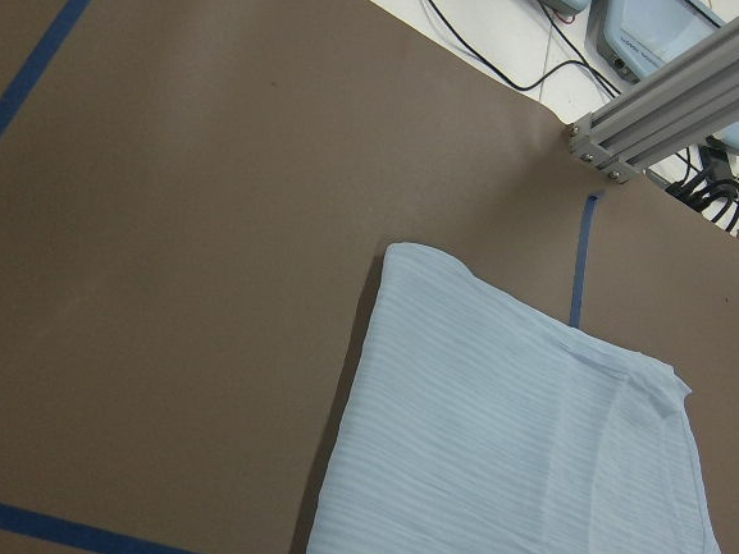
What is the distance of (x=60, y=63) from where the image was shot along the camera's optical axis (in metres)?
0.338

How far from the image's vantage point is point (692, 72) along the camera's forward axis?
1.356 ft

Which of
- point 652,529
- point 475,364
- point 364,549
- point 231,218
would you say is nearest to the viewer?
point 364,549

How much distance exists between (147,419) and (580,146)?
39.8 centimetres

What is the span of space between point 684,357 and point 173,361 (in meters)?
0.425

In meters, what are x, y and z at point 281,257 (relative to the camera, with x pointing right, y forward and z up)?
(-0.054, 0.365, 0.012)

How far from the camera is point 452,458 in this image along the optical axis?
37.6 centimetres

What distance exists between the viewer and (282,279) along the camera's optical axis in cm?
36.1

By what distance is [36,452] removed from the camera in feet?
0.915

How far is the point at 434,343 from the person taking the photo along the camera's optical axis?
1.300 ft

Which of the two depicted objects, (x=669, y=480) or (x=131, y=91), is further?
(x=669, y=480)

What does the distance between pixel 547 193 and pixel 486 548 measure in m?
0.278

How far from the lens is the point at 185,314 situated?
32.9 cm

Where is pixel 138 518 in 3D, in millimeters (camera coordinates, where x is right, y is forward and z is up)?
(-111, 289, -117)

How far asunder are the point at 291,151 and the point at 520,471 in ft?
0.855

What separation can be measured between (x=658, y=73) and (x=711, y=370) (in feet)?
0.868

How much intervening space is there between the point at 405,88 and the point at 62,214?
257 millimetres

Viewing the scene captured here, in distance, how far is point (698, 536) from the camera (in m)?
0.453

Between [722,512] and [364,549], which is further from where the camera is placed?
[722,512]

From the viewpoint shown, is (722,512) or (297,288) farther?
(722,512)

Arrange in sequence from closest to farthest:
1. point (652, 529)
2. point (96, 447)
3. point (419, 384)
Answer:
point (96, 447) → point (419, 384) → point (652, 529)

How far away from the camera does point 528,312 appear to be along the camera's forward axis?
442 millimetres

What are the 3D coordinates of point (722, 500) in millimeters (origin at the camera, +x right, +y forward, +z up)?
(290, 479, -184)
